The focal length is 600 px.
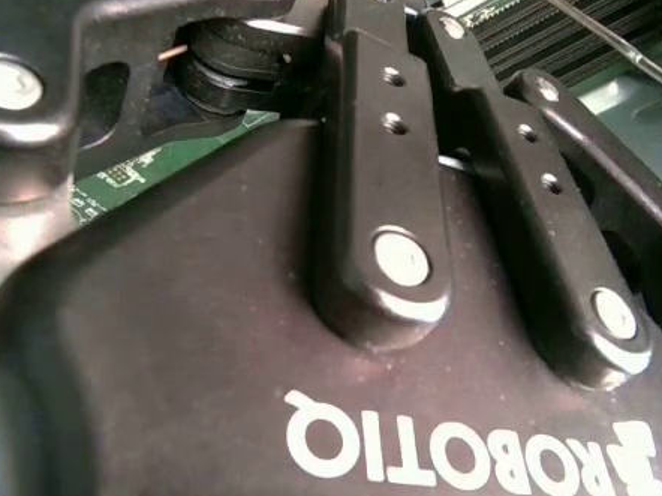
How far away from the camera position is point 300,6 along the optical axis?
124mm

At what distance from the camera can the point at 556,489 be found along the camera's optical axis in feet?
0.229

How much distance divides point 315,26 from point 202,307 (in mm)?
76

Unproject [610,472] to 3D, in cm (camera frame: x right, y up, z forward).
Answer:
(3.6, -2.9, 7.4)

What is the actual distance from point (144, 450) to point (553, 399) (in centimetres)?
5.2

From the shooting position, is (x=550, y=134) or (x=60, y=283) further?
(x=550, y=134)

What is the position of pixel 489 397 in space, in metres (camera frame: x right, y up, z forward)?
(0.020, -0.019, 0.075)

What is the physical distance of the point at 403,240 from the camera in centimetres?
7.6

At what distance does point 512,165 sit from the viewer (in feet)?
0.318

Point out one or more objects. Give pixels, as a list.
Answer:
- thin metal rod (592, 24)

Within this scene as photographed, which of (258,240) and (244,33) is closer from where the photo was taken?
(258,240)

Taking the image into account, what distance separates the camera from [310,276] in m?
0.076

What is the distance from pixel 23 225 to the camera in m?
0.077

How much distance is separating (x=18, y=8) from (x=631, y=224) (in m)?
0.110

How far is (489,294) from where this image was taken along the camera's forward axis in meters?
0.087

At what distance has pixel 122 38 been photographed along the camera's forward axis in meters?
0.096

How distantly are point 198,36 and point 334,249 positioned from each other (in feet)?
0.220
